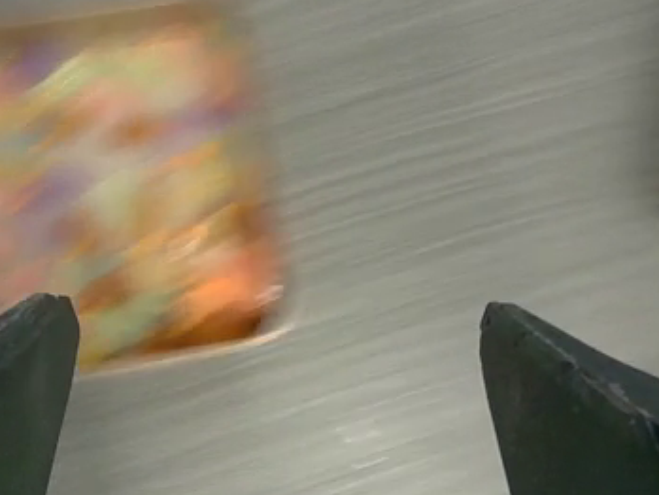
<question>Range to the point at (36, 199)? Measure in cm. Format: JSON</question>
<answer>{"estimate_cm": 40.6}</answer>
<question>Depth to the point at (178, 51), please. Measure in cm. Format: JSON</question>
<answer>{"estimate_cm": 42.6}</answer>
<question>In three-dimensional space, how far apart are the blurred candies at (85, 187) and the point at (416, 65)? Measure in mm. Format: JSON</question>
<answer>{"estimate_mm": 206}</answer>
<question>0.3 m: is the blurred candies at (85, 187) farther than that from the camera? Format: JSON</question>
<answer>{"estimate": true}</answer>
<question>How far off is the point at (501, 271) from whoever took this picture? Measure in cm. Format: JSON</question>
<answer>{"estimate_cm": 43.6}</answer>
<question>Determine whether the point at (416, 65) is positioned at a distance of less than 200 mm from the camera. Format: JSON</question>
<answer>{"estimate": false}</answer>
